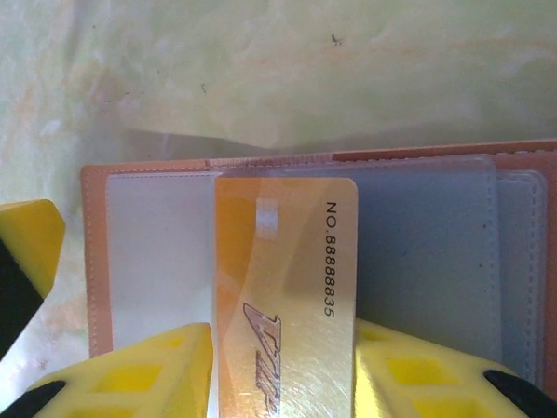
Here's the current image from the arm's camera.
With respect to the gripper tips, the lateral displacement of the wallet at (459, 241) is forty millimetres to the right.
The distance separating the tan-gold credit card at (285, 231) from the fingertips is thirty millimetres.
